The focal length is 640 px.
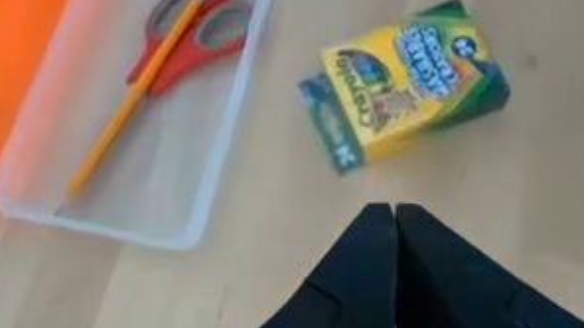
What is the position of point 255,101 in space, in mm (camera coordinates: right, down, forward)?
(-24, -42, 431)

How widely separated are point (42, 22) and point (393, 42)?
263 mm

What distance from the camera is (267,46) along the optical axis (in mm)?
445

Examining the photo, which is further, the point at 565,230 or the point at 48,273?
the point at 48,273

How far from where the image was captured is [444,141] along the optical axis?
400 millimetres

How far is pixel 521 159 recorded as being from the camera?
38.8 centimetres

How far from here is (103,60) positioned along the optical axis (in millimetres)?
456

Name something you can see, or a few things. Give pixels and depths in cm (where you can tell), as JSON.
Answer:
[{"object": "clear pencil case", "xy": [133, 182]}, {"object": "red-handled scissors", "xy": [200, 28], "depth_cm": 44.5}]

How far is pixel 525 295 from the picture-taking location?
7.3cm

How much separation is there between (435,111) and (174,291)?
190 millimetres

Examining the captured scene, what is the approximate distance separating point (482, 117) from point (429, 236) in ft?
1.068

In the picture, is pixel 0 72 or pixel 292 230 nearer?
pixel 292 230

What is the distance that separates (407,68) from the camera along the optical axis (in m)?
0.390

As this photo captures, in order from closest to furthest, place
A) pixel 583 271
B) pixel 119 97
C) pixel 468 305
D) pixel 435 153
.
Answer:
pixel 468 305, pixel 583 271, pixel 435 153, pixel 119 97

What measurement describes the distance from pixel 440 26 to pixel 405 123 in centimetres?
7.0

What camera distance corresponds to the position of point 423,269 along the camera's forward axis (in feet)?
0.265

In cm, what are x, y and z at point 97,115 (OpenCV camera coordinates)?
(-13.1, -3.3, 44.1)

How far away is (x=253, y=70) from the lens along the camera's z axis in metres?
0.440
